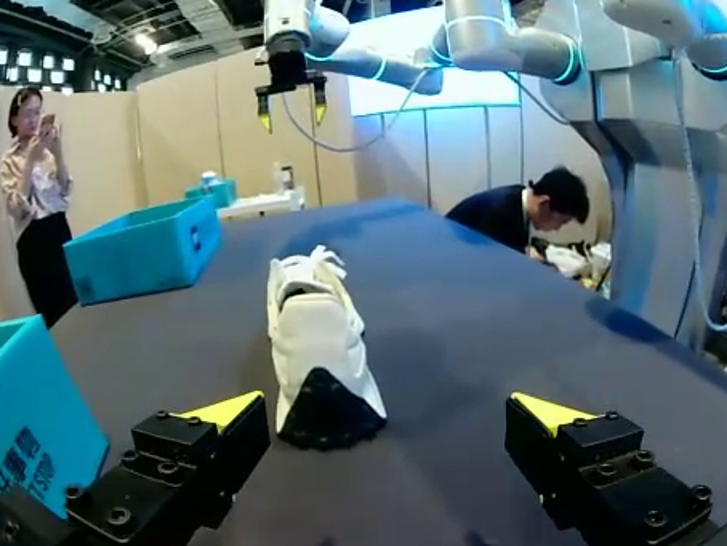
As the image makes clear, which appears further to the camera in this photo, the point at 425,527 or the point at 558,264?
the point at 558,264

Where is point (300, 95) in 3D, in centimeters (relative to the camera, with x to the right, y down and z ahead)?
(-48.2, -129.4, 221.3)

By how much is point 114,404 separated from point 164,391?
0.229 feet

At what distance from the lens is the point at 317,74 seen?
0.564m

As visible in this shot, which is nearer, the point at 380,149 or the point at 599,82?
the point at 599,82

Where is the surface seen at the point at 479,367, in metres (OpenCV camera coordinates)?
(0.116, 0.096, 0.319)

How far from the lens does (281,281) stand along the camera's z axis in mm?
297

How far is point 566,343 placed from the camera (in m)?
0.330

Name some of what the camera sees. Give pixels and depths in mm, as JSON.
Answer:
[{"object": "desk", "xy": [441, 343], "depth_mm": 369}]

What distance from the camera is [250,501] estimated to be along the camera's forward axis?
0.194 m

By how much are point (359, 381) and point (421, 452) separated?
0.243 ft

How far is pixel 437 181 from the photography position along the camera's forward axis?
2.409 meters

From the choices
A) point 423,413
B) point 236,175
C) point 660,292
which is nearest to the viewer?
point 423,413

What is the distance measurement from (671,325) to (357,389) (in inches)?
29.84

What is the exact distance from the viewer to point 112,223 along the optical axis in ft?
2.418

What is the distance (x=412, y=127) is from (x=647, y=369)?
232.9 centimetres

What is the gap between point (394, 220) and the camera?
967 mm

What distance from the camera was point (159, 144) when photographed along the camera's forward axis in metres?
2.332
